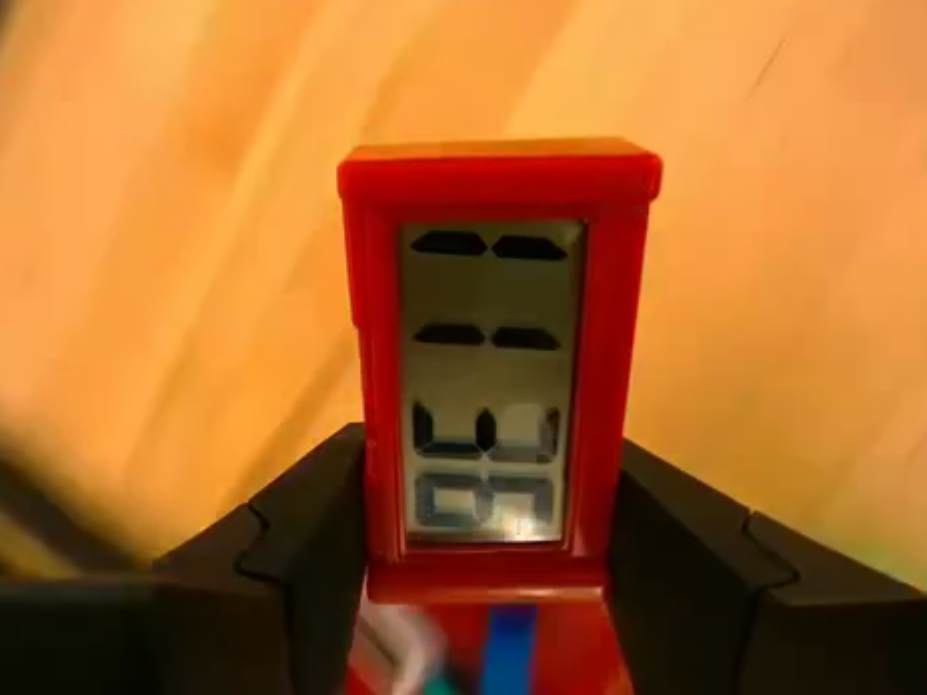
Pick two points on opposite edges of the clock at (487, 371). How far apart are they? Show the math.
Physical span ≈ 3.4 cm
Edge pixels: (363, 374), (627, 368)
Span in pixels = √((627 − 363)² + (374 − 368)²) = 264 px
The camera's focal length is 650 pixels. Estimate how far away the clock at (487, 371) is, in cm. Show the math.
Depth = focal length × physical span / span in pixels = 650 × 3.4 / 264 = 8.4 cm
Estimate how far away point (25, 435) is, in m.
0.34
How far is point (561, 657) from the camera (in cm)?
28.2
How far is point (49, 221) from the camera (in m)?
0.32
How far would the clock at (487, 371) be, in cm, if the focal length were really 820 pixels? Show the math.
Depth = focal length × physical span / span in pixels = 820 × 3.4 / 264 = 10.6 cm
